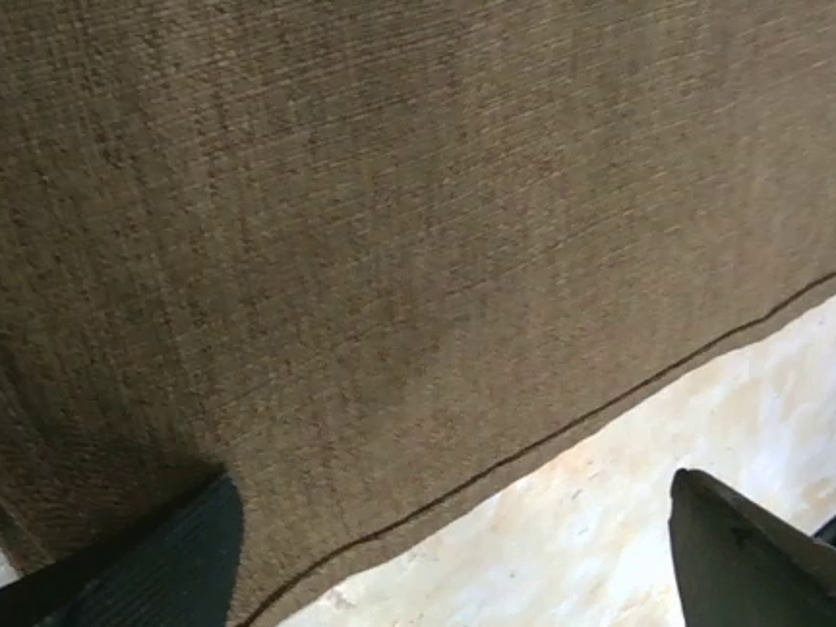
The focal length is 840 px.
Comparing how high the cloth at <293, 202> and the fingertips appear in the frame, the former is higher.
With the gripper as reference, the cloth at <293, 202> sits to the left.
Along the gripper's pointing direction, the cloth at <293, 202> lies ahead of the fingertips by 2.4cm.
